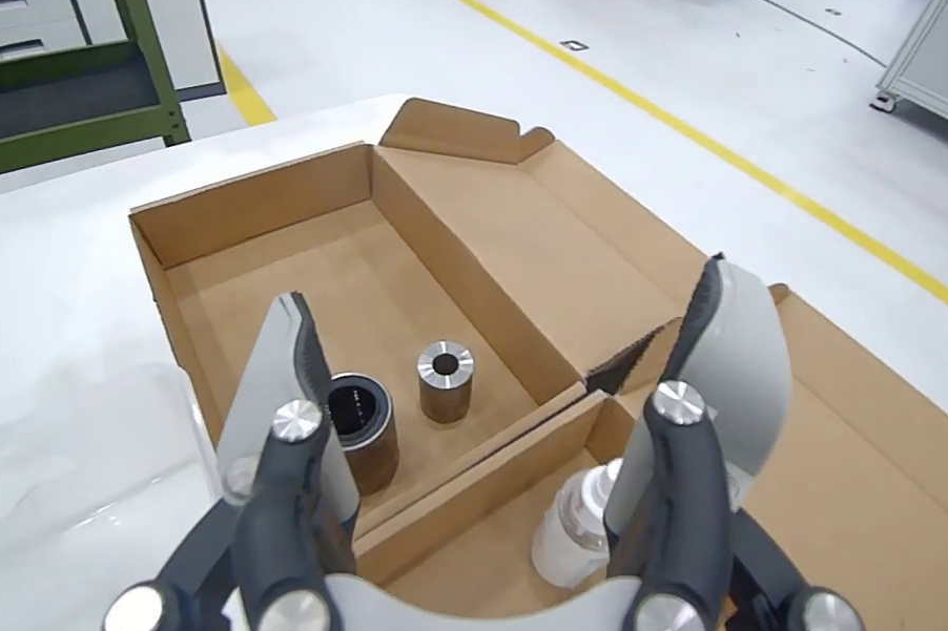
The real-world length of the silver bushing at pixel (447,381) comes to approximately 61mm.
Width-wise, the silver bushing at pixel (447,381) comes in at 35mm.
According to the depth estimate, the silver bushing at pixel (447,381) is 337mm from the camera.
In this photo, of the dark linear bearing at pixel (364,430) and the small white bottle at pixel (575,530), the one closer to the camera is the small white bottle.
